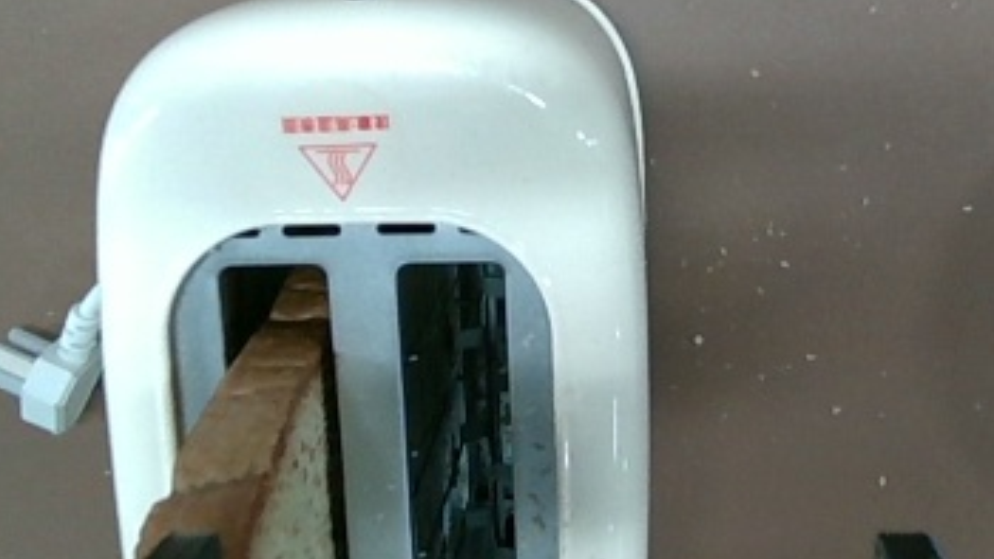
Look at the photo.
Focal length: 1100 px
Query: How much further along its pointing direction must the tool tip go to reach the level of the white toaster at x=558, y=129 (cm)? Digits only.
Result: 9.1
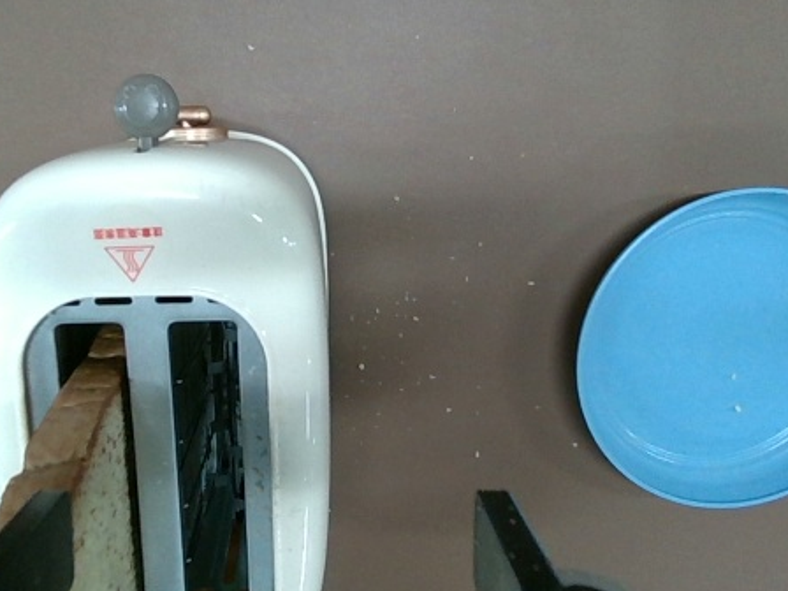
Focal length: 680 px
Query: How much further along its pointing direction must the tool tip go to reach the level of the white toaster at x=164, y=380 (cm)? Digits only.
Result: 9.0
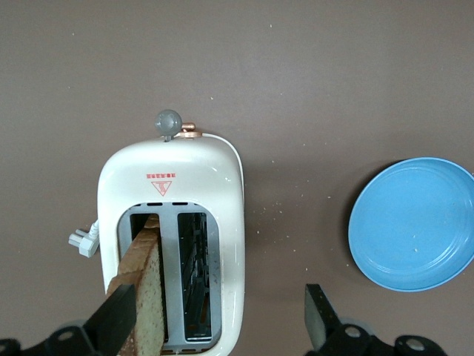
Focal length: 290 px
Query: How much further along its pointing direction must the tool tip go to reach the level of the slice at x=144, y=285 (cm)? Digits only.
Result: 4.8
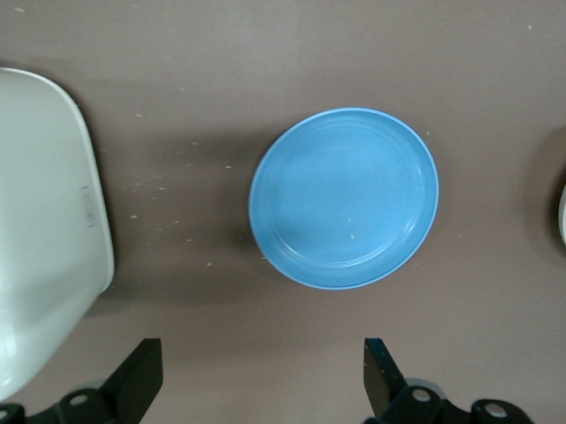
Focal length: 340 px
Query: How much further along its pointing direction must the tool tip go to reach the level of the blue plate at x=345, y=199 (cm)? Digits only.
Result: 21.7
